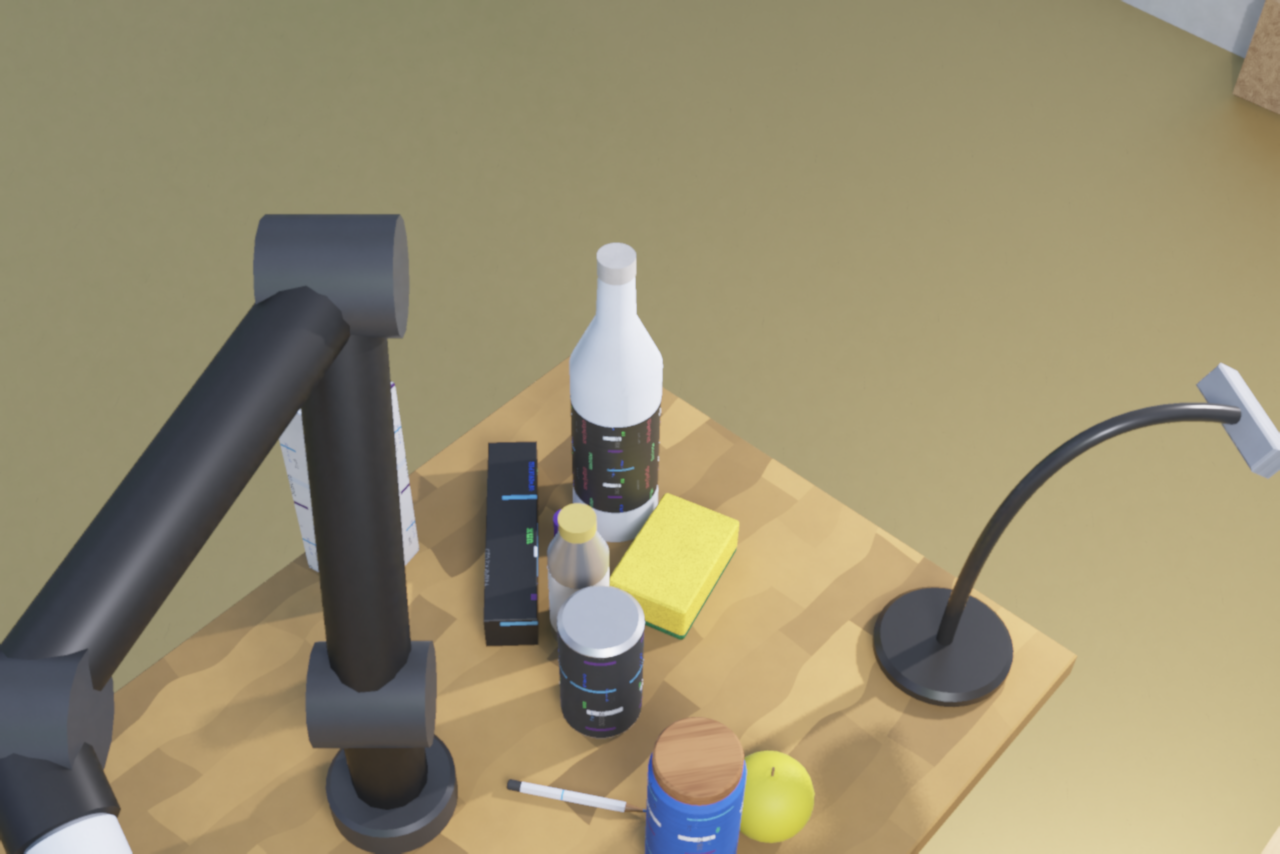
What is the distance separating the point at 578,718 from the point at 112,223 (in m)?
1.888

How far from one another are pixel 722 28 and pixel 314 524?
2432mm

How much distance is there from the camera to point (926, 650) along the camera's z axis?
1.255 m

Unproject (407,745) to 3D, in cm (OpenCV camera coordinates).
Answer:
(-16.1, 22.1, 105.2)

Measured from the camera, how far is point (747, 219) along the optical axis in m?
2.777

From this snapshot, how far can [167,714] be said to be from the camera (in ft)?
4.014

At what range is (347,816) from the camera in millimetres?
1126

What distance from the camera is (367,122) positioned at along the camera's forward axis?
9.719 ft

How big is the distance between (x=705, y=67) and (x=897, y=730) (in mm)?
2126

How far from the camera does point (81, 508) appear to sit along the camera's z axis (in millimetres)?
2288

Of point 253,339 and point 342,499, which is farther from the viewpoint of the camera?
point 342,499

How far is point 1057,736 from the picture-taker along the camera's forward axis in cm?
204.3

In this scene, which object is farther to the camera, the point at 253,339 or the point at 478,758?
the point at 478,758

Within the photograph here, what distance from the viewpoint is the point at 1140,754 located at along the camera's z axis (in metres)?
2.026

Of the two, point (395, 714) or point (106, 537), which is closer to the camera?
point (106, 537)

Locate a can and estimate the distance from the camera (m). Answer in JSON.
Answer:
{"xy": [600, 661], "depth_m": 1.130}

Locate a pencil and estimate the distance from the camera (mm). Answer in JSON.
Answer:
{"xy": [571, 796], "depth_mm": 1170}

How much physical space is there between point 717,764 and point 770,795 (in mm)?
102

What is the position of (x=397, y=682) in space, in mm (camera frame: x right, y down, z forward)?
(-165, 174, 1034)
